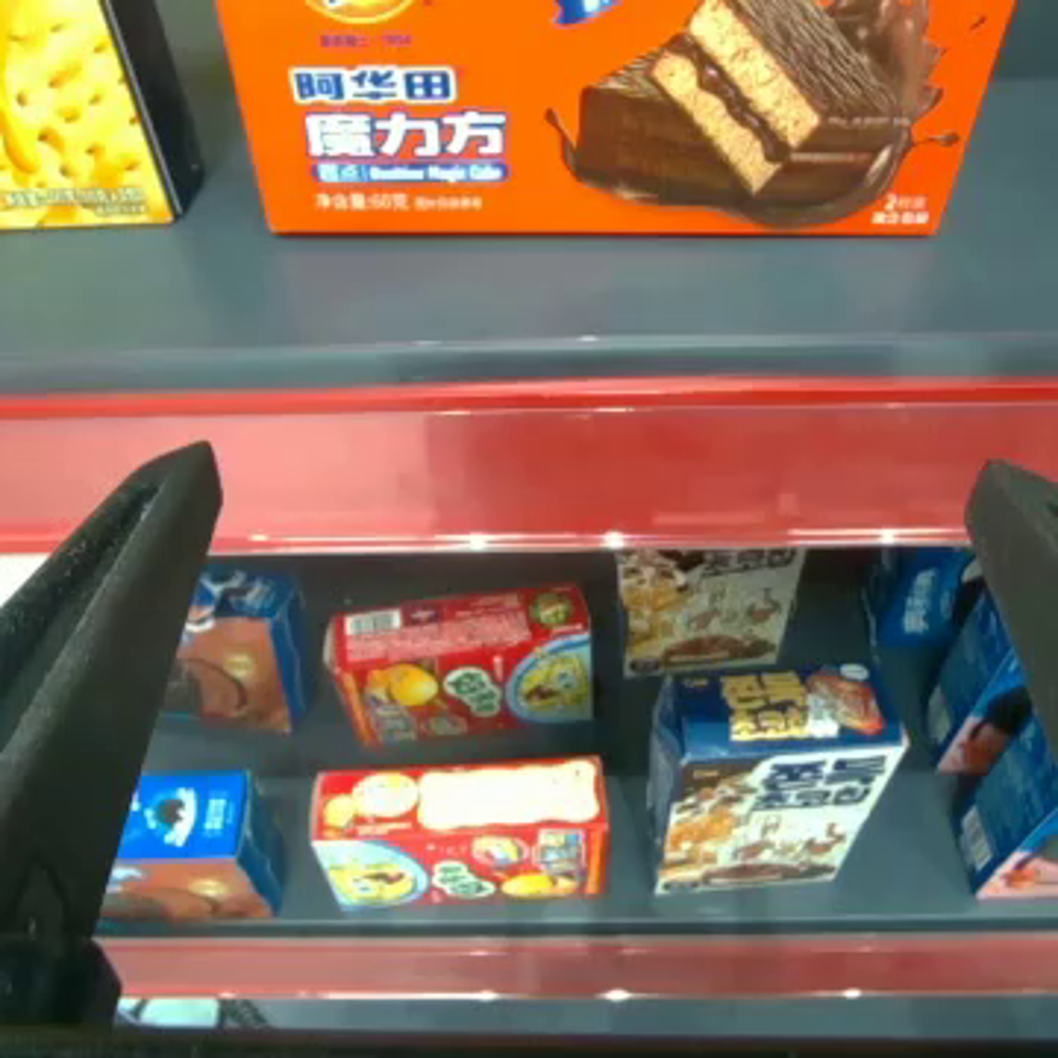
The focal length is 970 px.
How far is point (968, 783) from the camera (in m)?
0.531
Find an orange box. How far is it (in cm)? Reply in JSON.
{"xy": [448, 116], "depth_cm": 22.9}
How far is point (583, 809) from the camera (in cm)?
46.3
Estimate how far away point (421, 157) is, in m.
0.236
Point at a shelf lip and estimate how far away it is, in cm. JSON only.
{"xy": [1024, 959], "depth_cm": 49.2}
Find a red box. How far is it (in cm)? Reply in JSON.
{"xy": [468, 833], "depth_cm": 46.2}
